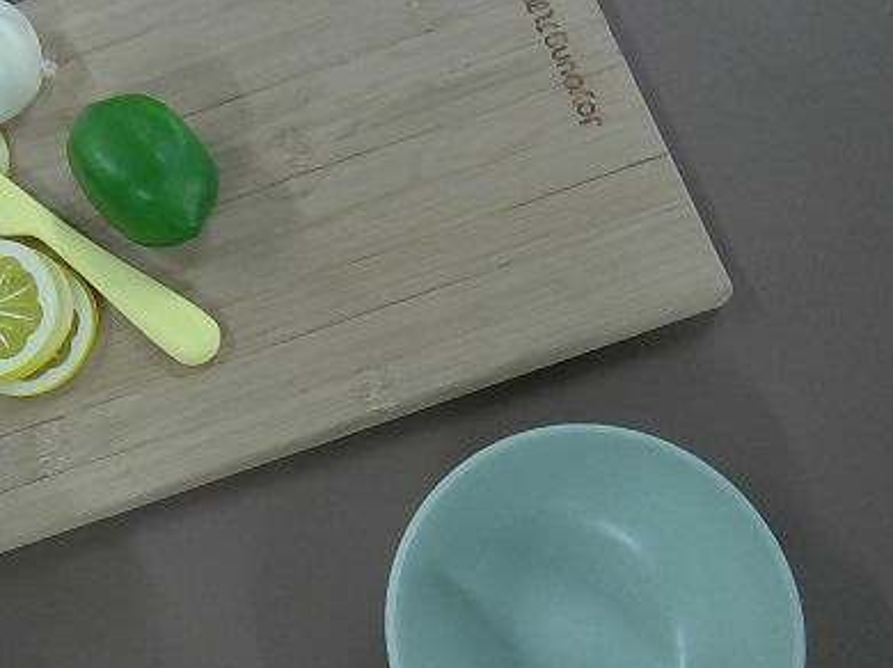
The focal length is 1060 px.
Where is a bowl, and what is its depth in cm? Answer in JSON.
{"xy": [596, 643], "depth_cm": 39.9}
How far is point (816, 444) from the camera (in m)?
0.41
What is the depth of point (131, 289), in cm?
43.3
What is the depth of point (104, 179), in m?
0.41
